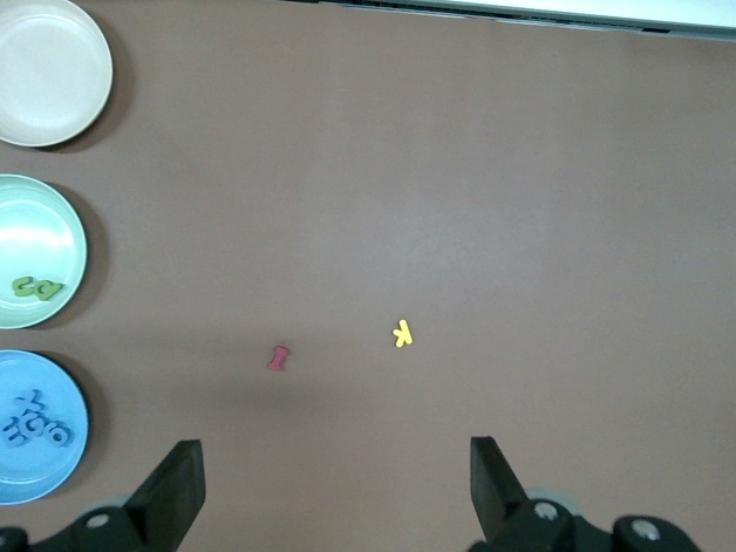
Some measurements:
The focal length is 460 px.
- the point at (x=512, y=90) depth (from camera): 24.3 in
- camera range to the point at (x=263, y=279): 24.0 in
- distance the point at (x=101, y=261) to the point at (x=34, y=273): 3.4 in
